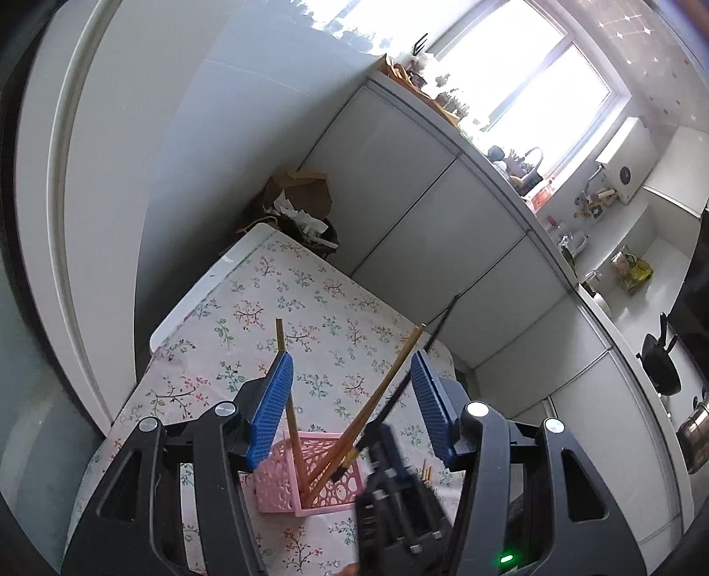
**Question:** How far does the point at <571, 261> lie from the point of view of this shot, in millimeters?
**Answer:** 1132 millimeters

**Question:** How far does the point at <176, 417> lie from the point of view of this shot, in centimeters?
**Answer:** 21.8 centimeters

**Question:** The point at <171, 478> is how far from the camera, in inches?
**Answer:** 2.0 inches

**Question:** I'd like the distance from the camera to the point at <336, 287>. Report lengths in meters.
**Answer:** 0.568 meters

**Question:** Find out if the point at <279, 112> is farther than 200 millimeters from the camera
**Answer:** Yes

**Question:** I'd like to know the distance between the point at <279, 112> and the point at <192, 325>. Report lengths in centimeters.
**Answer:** 41.0 centimeters

